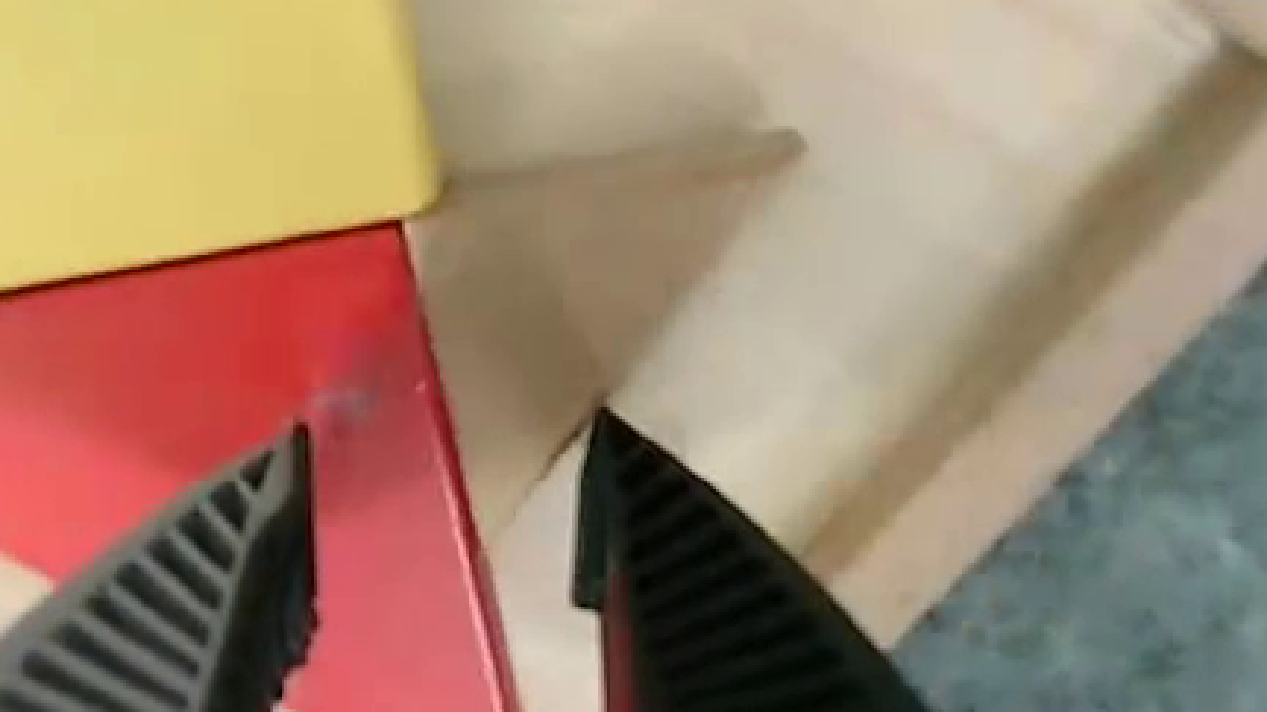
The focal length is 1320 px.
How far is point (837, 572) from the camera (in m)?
0.134
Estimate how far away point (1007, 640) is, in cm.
13.8
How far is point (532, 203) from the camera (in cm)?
11.8
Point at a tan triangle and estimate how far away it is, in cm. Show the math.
Location: (558, 265)
Endpoints: (452, 184), (651, 344)
Apparent span = √((651 - 452)² + (344 - 184)²) = 255 px
Physical span ≈ 2.4 cm
Depth = focal length × physical span / apparent span = 1320 × 2.4 / 255 = 12.4 cm
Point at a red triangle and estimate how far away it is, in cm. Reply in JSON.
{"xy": [36, 417], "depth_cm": 12.3}
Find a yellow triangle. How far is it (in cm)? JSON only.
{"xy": [112, 51], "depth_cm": 10.7}
